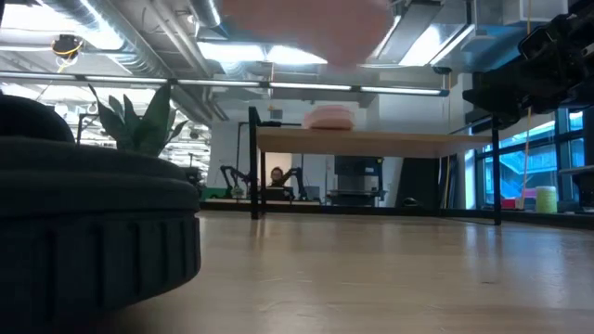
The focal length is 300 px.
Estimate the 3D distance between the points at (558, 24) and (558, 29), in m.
0.005
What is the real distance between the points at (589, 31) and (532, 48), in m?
0.09
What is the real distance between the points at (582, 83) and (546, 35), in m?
0.10
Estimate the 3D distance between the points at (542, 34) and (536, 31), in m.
0.009
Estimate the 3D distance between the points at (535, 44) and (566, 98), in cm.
9.0
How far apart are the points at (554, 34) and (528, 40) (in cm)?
3.4
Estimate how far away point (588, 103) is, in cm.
36.7
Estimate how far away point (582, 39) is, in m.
0.33
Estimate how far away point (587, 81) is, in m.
0.31
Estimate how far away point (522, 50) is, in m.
0.42
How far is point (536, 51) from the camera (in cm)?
39.8
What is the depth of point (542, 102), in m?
0.39
